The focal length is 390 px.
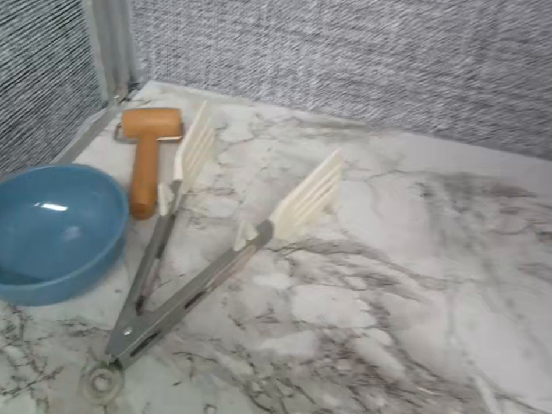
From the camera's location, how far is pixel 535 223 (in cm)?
36.3

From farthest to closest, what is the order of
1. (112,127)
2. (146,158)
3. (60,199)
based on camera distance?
(112,127) → (146,158) → (60,199)

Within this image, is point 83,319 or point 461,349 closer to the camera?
point 83,319

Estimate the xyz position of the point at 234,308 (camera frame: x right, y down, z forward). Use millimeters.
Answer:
(-29, 65, 261)

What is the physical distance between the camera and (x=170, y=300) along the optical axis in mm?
237

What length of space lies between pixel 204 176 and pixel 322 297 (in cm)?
14.7

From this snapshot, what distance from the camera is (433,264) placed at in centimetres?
31.5

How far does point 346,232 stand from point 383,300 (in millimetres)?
60

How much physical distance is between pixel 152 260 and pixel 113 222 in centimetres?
4.7

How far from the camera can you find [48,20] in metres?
0.39

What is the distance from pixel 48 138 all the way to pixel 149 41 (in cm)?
18.0

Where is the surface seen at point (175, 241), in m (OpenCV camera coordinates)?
(-0.079, 0.026, 0.294)

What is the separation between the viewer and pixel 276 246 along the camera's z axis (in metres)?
0.31

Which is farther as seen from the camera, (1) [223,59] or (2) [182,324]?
(1) [223,59]

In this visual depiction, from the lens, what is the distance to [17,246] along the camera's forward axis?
260 mm

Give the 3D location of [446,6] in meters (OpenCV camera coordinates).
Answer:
(0.164, -0.186, 0.428)

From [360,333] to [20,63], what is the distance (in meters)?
0.39

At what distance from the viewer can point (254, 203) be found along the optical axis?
0.33m

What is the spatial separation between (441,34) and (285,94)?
0.17 m

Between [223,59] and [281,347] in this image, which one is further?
[223,59]

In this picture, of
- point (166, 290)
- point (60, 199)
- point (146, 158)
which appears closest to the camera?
point (166, 290)

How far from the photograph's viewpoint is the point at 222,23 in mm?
469

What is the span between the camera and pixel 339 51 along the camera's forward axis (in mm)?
466
